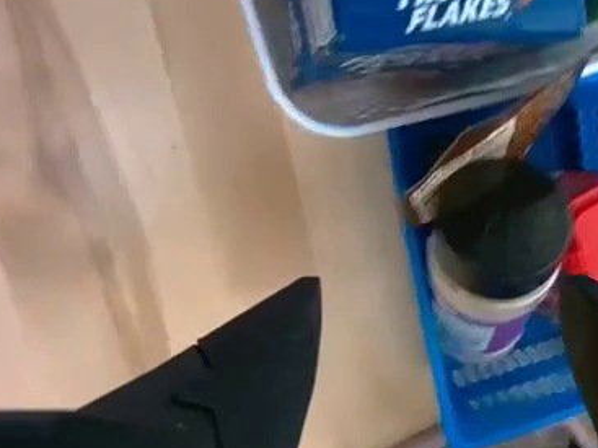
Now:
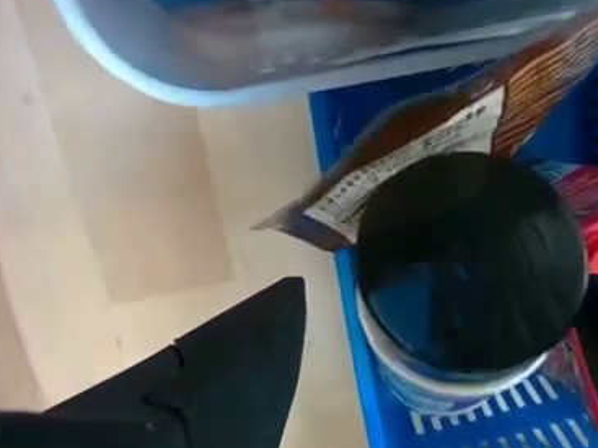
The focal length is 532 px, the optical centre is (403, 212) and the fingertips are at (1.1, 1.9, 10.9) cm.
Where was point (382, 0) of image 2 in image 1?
[435, 70]
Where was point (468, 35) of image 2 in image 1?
[485, 87]
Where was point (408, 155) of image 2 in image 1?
[466, 153]
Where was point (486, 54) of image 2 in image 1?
[498, 98]
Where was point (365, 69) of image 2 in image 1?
[433, 108]
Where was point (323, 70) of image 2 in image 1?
[408, 110]
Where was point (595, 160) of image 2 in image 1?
[575, 166]
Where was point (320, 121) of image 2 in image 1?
[394, 144]
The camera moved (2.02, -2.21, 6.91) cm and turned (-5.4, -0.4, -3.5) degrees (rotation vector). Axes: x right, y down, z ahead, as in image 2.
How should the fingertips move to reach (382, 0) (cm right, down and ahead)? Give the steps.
Same point in image 1: (435, 70)
Lens distortion: small
With the camera's turn undone = (435, 70) rotated by (5.4, 0.4, 3.5) degrees = (450, 17)
Shift in x = 450 - 382 = 68 px
Pixels from centre = 450 - 403 = 47 px
Depth = (focal length × move right - pixels from centre × move ahead) / shift = (532 × 2.02 - 47 × 6.91) / 68 = (1074.64 - 324.77) / 68 = 749.87 / 68 = 11.0 cm
Right of the camera = (x - centre x) × depth / focal length = (382 - 403) × 11.0 / 532 = -0.4 cm
Down from the camera = (y - centre y) × depth / focal length = (0 - 212) × 11.0 / 532 = -4.4 cm
From the fingertips = (right, down, depth) - fingertips = (-0.4, -4.4, 11.0) - (1.1, 1.9, 10.9) = (-1.5, -6.3, 0.1) cm
If I closed now, would that point be between the fingertips? no
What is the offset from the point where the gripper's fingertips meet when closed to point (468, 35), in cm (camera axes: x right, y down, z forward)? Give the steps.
Same point in image 1: (485, 87)
Lens distortion: small
With the camera's turn undone = (485, 87) rotated by (5.4, 0.4, 3.5) degrees = (500, 38)
Shift in x = 500 - 468 = 32 px
Pixels from centre = 500 - 403 = 97 px
Depth = (focal length × move right - pixels from centre × move ahead) / shift = (532 × 2.02 - 97 × 6.91) / 32 = (1074.64 - 670.27) / 32 = 404.37 / 32 = 12.6 cm
Right of the camera = (x - centre x) × depth / focal length = (468 - 403) × 12.6 / 532 = 1.5 cm
Down from the camera = (y - centre y) × depth / focal length = (35 - 212) × 12.6 / 532 = -4.2 cm
From the fingertips = (right, down, depth) - fingertips = (1.5, -4.2, 12.6) - (1.1, 1.9, 10.9) = (0.4, -6.1, 1.7) cm
If I closed now, would that point be between the fingertips? no
